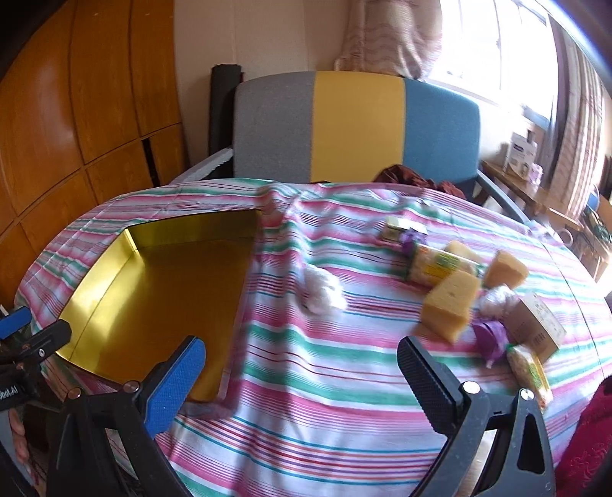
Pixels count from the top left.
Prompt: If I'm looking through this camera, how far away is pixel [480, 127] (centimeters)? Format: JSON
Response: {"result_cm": 65.7}

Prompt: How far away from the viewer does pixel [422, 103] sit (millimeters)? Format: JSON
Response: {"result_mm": 684}

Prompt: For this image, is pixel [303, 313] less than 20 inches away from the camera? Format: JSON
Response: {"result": true}

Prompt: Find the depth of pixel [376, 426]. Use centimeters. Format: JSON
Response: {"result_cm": 15.9}

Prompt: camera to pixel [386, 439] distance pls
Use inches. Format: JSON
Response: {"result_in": 5.8}

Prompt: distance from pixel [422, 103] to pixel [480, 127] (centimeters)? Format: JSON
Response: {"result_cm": 29.6}

